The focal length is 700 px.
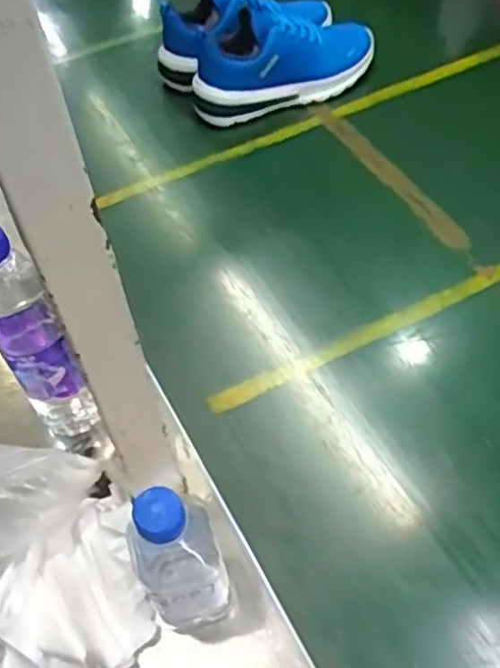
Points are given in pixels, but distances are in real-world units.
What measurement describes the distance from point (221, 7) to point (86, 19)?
355mm

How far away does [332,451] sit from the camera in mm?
637

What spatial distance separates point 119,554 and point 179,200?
1.590ft

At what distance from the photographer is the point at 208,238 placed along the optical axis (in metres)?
0.91

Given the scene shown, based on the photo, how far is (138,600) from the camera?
0.53m

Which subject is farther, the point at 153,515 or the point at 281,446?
the point at 281,446

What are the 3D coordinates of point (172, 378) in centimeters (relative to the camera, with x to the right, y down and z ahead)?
(-7.6, 4.5, 68.6)

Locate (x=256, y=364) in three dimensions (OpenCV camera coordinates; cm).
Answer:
(0.7, 3.1, 70.5)

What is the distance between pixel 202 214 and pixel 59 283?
0.56m

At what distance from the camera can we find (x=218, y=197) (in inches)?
35.61

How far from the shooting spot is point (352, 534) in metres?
0.58

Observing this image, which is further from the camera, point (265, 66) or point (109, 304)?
point (265, 66)

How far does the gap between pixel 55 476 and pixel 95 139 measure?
527 millimetres

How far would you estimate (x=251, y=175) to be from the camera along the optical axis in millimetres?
905

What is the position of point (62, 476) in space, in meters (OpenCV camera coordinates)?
(-0.150, 0.114, 0.550)

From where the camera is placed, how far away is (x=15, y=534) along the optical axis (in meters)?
0.53

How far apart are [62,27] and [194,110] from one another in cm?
31.5

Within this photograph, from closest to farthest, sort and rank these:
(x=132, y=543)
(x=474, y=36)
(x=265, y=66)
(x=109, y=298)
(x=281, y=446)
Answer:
(x=109, y=298) → (x=132, y=543) → (x=281, y=446) → (x=265, y=66) → (x=474, y=36)

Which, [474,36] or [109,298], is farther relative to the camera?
[474,36]

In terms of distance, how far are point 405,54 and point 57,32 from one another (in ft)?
2.09

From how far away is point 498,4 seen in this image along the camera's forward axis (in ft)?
4.16

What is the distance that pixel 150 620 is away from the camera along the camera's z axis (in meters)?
0.52

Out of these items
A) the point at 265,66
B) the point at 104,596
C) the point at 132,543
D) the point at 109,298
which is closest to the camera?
the point at 109,298
